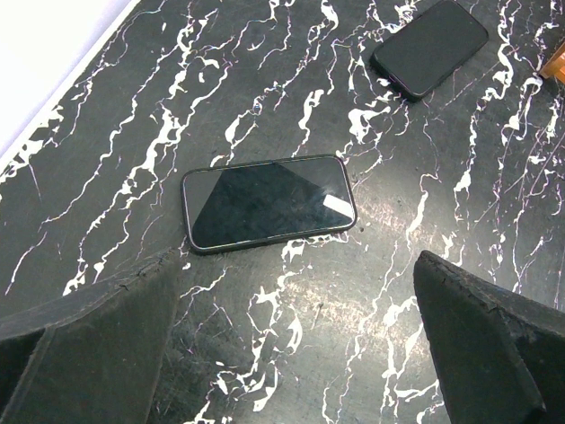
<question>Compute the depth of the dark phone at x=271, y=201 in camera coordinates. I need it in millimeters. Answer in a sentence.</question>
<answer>The camera is separated from the dark phone at x=271, y=201 by 345 millimeters.</answer>
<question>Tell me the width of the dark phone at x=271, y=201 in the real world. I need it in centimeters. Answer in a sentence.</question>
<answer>The dark phone at x=271, y=201 measures 7 centimeters across.</answer>
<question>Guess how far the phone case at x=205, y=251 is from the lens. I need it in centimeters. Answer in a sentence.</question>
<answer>In this image, the depth of the phone case at x=205, y=251 is roughly 32 centimeters.</answer>
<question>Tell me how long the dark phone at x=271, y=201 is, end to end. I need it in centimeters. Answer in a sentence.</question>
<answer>The length of the dark phone at x=271, y=201 is about 15 centimeters.</answer>
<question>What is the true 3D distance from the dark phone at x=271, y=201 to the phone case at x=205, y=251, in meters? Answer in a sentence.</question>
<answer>The real-world distance between the dark phone at x=271, y=201 and the phone case at x=205, y=251 is approximately 0.07 meters.</answer>
